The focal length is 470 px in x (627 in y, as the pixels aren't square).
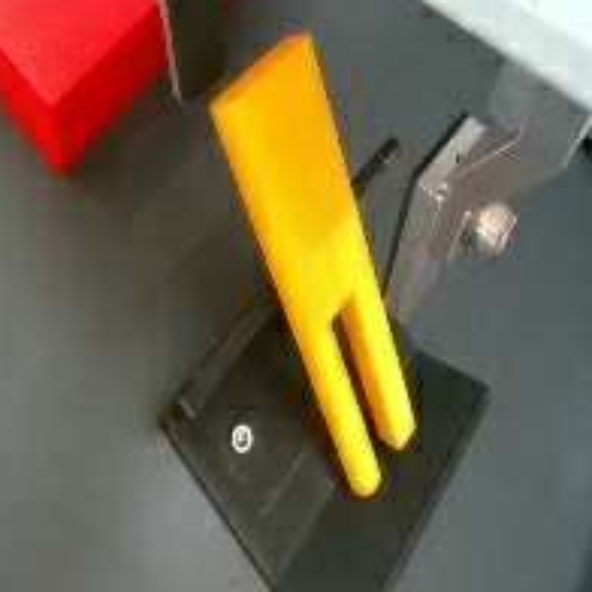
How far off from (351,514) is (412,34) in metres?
0.24

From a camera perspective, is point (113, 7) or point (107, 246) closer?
point (113, 7)

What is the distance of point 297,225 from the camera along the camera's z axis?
0.17m

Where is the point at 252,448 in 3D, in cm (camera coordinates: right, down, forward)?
(-2.0, 5.3, 22.0)

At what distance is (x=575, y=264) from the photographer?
334mm

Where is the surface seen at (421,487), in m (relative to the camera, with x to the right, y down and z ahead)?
(0.056, 0.065, 0.219)

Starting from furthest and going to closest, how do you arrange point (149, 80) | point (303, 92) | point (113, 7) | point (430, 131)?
point (430, 131) > point (149, 80) > point (113, 7) > point (303, 92)

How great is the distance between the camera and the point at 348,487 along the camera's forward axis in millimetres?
230

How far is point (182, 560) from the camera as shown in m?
0.21

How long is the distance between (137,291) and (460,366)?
0.18 meters

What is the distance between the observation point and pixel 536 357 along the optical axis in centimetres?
30.4

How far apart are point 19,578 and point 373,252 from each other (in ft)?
0.67

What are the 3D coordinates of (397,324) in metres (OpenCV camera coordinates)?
(0.055, 0.012, 0.262)

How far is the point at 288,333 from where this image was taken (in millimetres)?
237

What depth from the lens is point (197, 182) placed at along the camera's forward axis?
0.24 metres

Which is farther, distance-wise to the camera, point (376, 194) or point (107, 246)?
point (376, 194)

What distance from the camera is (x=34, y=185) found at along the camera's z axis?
0.21 m

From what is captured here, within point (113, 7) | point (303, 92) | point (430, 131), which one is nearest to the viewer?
point (303, 92)

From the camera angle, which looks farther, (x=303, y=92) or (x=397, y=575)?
(x=397, y=575)

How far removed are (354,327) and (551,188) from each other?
0.718 feet

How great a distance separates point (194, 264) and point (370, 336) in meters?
0.09

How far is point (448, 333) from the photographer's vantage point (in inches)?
11.13

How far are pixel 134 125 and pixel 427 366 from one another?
18.1 centimetres
